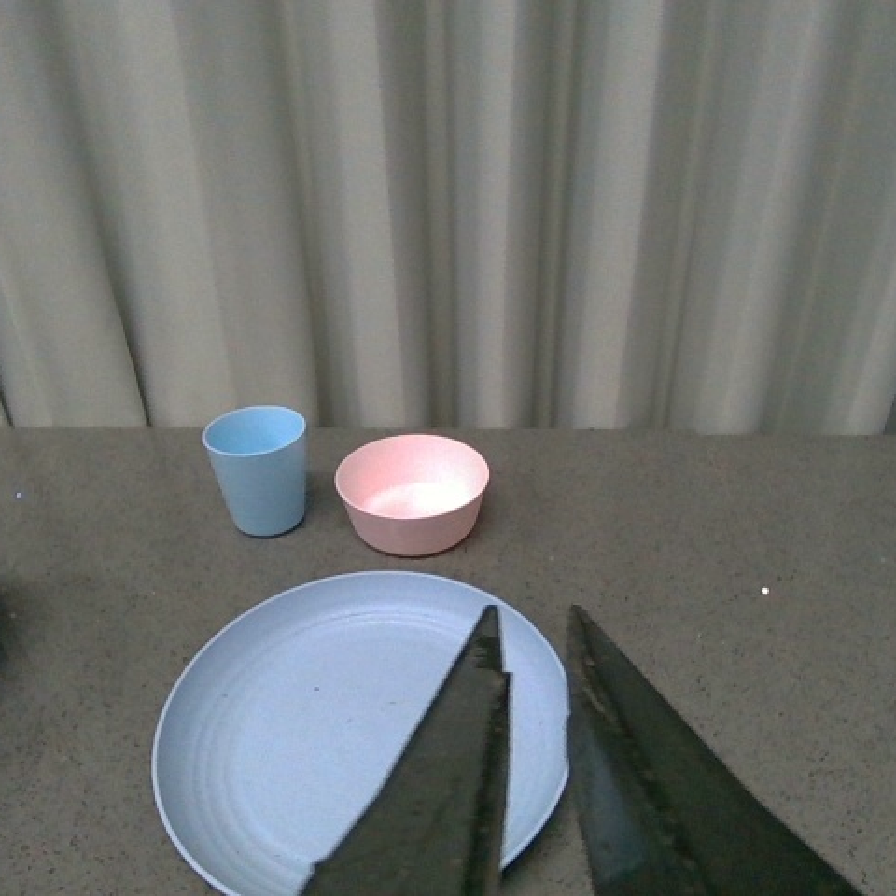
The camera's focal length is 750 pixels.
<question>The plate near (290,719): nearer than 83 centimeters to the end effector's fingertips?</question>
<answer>Yes.</answer>
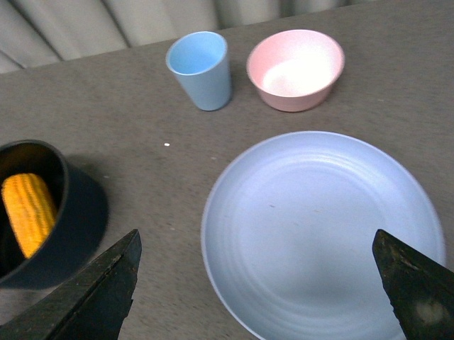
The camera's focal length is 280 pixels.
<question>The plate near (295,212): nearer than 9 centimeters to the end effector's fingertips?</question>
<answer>No.</answer>
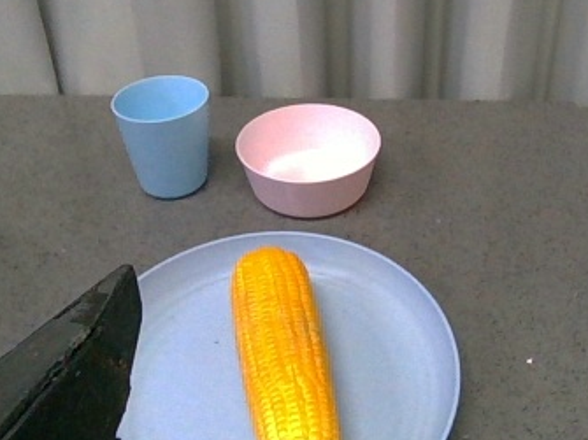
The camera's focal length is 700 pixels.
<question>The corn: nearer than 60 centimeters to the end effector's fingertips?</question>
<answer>Yes.</answer>
